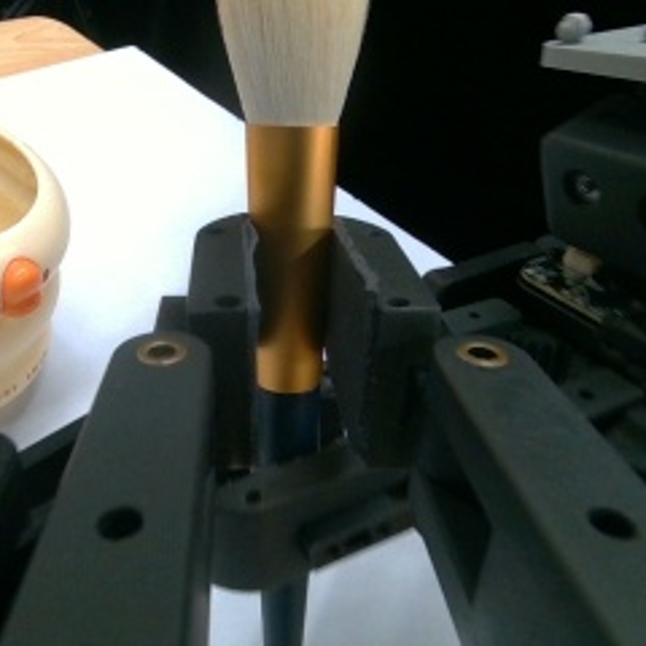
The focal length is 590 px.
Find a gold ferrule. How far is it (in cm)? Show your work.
Pixel: (292, 152)
Opposite edges: (290, 127), (290, 391)
Span in the image = 391 − 127 = 264 px
Real span ≈ 4.6 cm
Distance = focal length × real span ÷ span in the image = 590 × 4.6 ÷ 264 = 10.3 cm
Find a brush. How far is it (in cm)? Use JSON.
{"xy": [292, 39], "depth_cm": 9.1}
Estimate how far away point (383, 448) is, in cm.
8.9
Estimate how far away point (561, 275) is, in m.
0.151
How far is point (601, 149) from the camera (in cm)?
13.1
